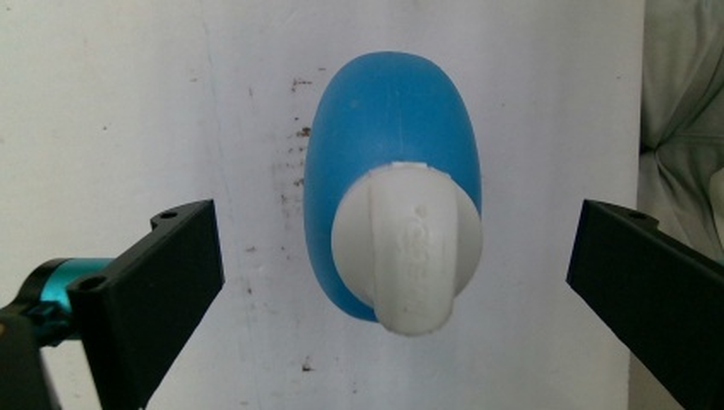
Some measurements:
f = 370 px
- How far from the camera would you say the blue bottle at (388, 128) is? [inches] No need to be exact.
- Around 4 inches.
- Depth reading at the spot at (412, 322)? [inches] No need to be exact.
- Roughly 3 inches from the viewpoint.
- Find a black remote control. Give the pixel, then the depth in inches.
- I can't spot any black remote control.
- Locate the cap and estimate the distance from the camera (inches).
- (408, 257), 3 inches
- Check: the spot at (81, 123) nearer than 7 inches to camera?
- nope
